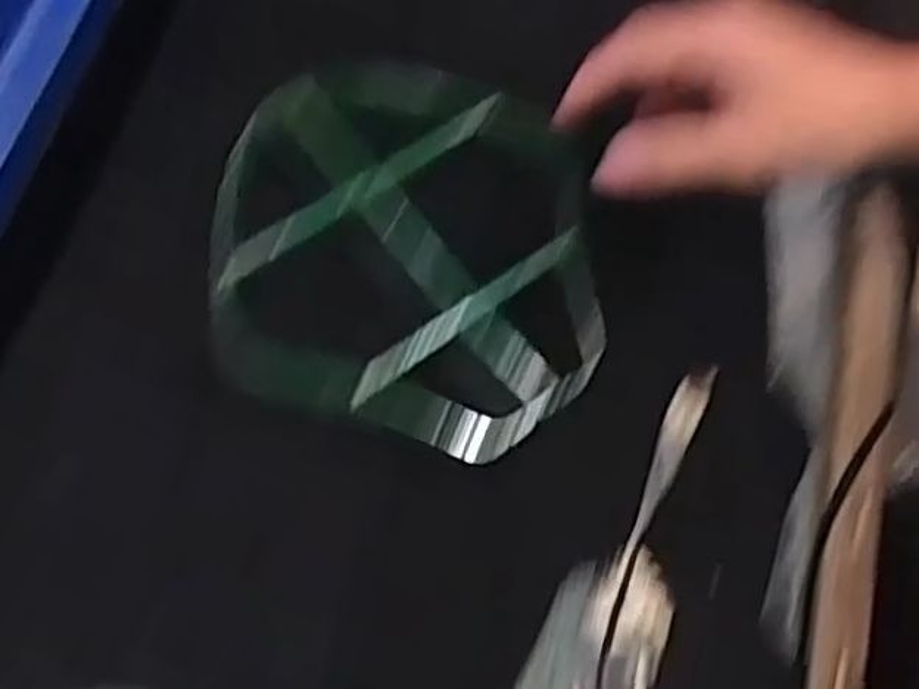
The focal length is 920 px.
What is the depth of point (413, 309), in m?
0.47
